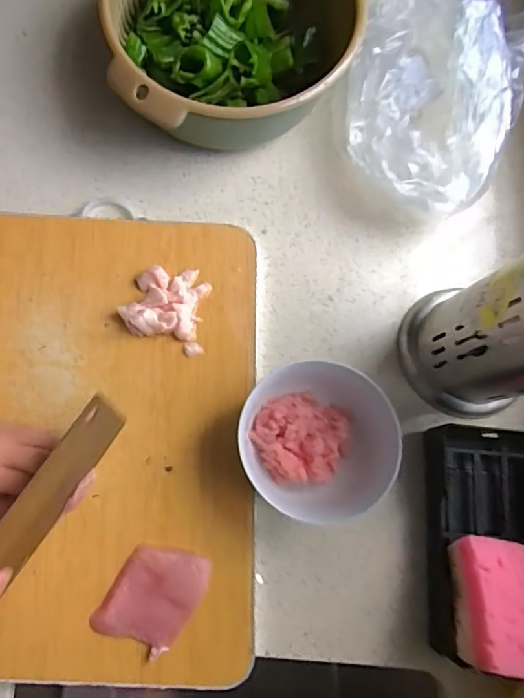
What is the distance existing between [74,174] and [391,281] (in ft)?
1.077

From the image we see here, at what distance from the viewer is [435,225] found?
540mm

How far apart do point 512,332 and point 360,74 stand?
29.8 centimetres

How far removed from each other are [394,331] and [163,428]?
23.7cm

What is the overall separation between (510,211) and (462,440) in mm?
246

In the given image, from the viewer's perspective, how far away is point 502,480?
0.489 metres

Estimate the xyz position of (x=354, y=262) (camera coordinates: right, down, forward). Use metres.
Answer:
(0.078, -0.083, 0.517)

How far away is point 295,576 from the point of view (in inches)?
16.95

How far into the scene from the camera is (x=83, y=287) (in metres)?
0.441

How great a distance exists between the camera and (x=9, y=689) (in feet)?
1.199

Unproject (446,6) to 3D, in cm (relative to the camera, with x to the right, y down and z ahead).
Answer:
(16.6, -33.3, 54.6)

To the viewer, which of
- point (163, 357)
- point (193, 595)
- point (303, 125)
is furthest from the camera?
point (303, 125)

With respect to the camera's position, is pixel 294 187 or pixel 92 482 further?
pixel 294 187

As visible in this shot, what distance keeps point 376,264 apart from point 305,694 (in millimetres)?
621

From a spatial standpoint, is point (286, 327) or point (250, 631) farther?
point (286, 327)

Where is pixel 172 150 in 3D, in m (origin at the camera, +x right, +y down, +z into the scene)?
(-0.100, -0.201, 0.507)

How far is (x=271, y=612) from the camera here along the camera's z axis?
0.429 metres

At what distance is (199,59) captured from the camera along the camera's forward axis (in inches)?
18.77

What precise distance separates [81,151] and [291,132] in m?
0.214

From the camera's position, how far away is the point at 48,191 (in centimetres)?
46.8

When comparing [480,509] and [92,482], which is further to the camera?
[480,509]

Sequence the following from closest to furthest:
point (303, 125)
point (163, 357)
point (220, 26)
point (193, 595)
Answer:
1. point (193, 595)
2. point (163, 357)
3. point (220, 26)
4. point (303, 125)

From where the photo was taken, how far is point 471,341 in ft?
1.376
